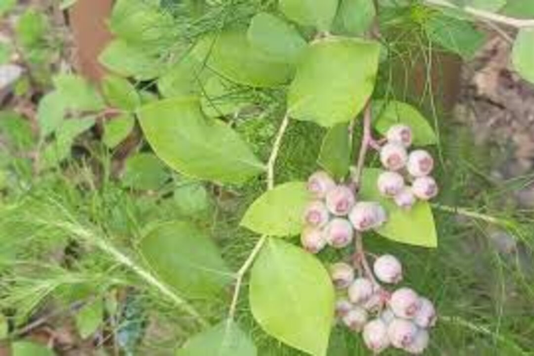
The berry cluster at column 384, row 306 — depth? A rough figure will do.
The berry cluster at column 384, row 306 has a depth from the camera of 73 cm.
Please report the distance between the lens and the green leaf at column 197, row 142. A rough figure will do.
The distance between the lens and the green leaf at column 197, row 142 is 73 cm.
Camera distance of pixel column 266, row 114? A rough figure will do.
The range from the camera to pixel column 266, row 114 is 89 cm.
For this image, determine the depth of pixel column 365, row 71. A rough figure will do.
Pixel column 365, row 71 is at a depth of 72 cm.
